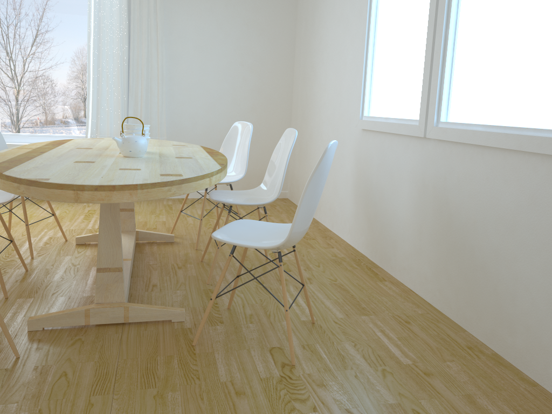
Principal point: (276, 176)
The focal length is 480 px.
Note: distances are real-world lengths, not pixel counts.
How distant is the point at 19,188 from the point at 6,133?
3470 millimetres

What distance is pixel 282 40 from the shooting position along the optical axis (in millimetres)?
5155

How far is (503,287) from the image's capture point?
81.5 inches

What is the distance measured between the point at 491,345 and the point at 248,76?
3728mm

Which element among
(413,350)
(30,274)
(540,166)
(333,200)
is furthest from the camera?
(333,200)

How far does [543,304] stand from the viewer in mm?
1859

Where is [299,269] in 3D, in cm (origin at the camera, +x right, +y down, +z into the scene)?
(11, 43, 222)

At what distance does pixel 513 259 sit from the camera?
6.59ft

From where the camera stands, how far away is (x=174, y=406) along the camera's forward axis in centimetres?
163

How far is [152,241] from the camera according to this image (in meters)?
3.51

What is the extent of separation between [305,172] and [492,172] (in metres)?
2.73

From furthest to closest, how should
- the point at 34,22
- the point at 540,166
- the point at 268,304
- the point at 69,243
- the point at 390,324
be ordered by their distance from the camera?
the point at 34,22 → the point at 69,243 → the point at 268,304 → the point at 390,324 → the point at 540,166

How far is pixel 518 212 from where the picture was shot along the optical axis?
1.99m

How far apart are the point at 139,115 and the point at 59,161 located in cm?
271

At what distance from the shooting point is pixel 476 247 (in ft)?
7.37

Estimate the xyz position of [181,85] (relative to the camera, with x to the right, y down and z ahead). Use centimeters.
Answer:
(-98, -95, 497)

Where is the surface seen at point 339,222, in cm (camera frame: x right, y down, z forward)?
(52, 37, 390)

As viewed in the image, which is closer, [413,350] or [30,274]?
[413,350]

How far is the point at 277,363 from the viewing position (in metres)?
1.93

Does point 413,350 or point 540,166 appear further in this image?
point 413,350

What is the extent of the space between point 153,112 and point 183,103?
328 millimetres

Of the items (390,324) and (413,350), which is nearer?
(413,350)

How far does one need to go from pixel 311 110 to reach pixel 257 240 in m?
2.74
